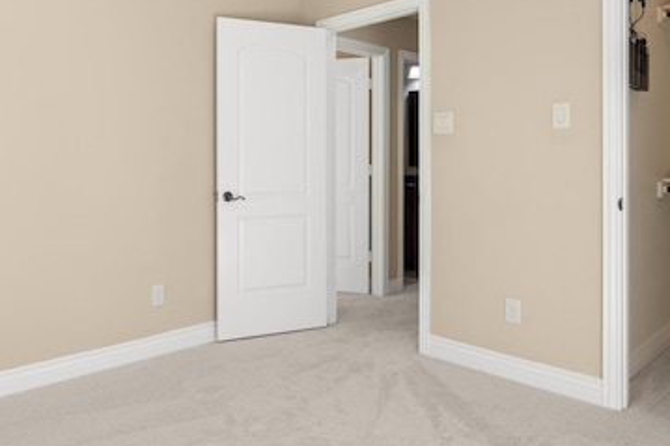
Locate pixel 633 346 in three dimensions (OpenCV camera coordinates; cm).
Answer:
(162, 67, 347)

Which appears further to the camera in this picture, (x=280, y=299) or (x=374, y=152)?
(x=374, y=152)

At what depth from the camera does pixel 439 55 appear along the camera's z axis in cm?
353

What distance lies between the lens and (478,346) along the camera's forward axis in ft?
11.3

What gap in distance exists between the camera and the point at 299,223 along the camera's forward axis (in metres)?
4.19

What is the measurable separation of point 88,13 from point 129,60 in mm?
332

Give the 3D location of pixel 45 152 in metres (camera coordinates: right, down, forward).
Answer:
(-1.51, -0.37, 3.09)

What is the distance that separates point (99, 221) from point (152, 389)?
98cm

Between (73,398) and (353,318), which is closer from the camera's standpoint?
(73,398)

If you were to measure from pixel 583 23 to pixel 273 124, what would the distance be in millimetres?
1935

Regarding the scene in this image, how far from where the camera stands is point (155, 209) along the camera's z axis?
363 cm

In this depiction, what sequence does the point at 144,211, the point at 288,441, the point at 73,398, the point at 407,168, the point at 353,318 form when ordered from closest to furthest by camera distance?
1. the point at 288,441
2. the point at 73,398
3. the point at 144,211
4. the point at 353,318
5. the point at 407,168

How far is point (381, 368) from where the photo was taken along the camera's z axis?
11.3 feet

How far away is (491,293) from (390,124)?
248 centimetres

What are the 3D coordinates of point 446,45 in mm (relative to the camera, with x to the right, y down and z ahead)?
(630, -1009, 3499)

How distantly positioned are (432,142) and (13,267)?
237 cm

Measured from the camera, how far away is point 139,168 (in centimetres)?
352

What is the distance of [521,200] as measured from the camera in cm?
323

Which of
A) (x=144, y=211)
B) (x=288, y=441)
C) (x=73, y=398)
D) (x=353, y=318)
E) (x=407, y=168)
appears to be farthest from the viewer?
(x=407, y=168)

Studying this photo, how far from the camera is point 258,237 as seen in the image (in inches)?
159

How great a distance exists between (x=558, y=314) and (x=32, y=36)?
2997 mm

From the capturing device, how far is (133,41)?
3447mm

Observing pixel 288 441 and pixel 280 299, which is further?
pixel 280 299
